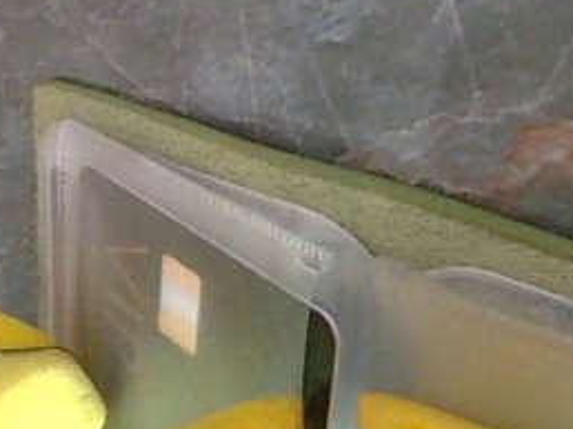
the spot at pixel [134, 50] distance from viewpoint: 13 centimetres.
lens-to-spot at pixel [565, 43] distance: 8 centimetres.
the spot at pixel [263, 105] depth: 11 centimetres.
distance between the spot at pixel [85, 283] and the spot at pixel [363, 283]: 6 centimetres.
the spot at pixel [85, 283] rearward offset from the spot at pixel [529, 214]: 6 centimetres.
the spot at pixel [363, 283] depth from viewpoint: 9 centimetres.
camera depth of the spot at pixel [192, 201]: 11 centimetres.
